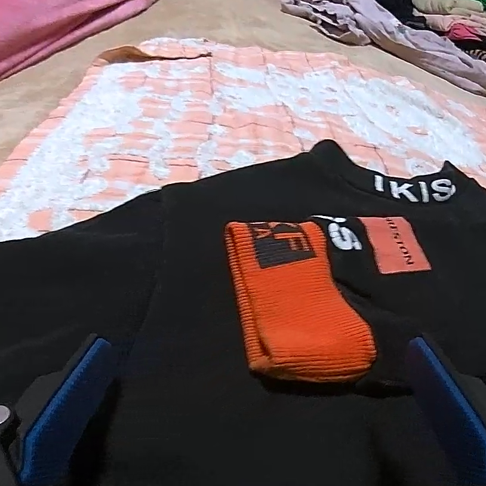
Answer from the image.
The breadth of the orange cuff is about 52 millimetres.
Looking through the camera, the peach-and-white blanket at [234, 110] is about 342 millimetres away.
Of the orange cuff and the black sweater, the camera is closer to the orange cuff.
